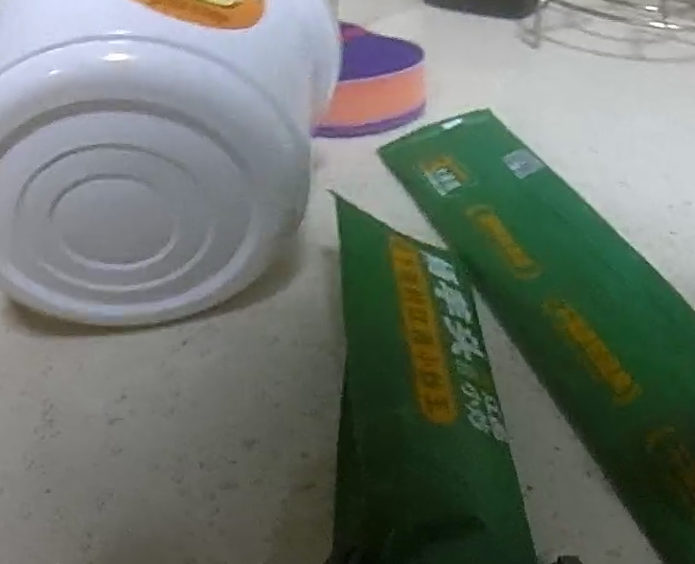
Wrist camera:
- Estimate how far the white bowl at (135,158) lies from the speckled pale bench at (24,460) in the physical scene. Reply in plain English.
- The distance is about 10.1 centimeters.
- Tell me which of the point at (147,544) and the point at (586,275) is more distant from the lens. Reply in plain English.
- It would be the point at (586,275).
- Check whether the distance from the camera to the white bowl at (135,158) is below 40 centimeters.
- yes
